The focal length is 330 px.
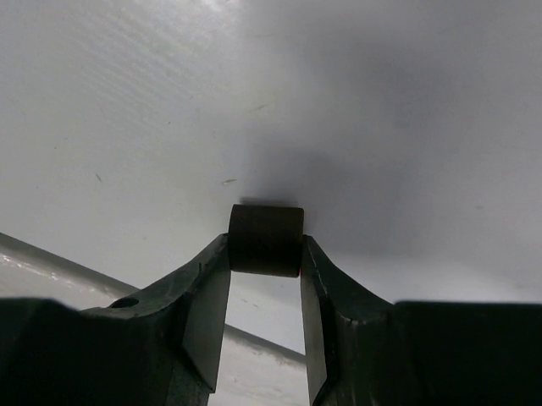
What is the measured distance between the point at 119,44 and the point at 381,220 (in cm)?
11.8

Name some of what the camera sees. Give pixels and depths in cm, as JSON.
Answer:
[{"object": "dark brown block", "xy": [266, 227], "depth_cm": 13.6}]

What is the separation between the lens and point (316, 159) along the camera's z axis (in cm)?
12.6

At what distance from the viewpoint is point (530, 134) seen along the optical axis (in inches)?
4.32

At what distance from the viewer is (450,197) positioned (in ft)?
0.427

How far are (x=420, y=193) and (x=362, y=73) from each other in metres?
0.055

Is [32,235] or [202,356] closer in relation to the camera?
[202,356]

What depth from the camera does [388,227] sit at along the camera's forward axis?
145 millimetres

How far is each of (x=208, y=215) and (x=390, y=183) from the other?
8.0cm

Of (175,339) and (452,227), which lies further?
(452,227)

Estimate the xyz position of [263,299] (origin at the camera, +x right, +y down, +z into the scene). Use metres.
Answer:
(-0.008, 0.057, 0.193)

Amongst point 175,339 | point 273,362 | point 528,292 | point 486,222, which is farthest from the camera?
point 273,362

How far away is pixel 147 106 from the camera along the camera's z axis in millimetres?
119

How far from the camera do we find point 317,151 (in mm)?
124

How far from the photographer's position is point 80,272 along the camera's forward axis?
0.647 feet

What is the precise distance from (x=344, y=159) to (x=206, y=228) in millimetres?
74

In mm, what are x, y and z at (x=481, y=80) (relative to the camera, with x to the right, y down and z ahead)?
(62, -37, 100)

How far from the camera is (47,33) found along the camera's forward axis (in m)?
0.106
